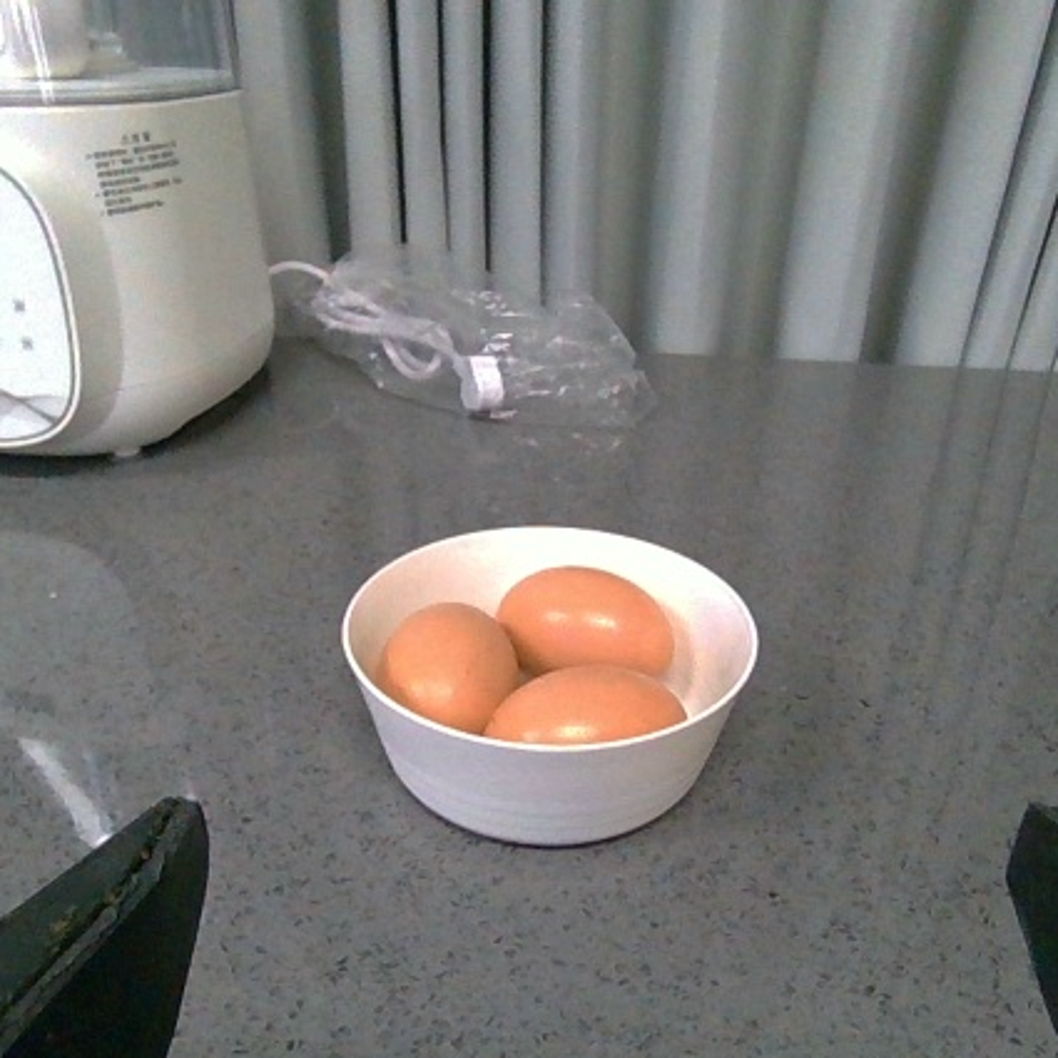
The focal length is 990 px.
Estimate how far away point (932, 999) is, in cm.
23.0
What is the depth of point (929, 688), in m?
0.34
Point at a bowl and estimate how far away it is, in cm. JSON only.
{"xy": [529, 795], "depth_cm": 25.1}
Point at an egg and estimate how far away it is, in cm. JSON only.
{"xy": [591, 703], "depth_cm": 25.7}
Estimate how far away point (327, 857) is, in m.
0.27
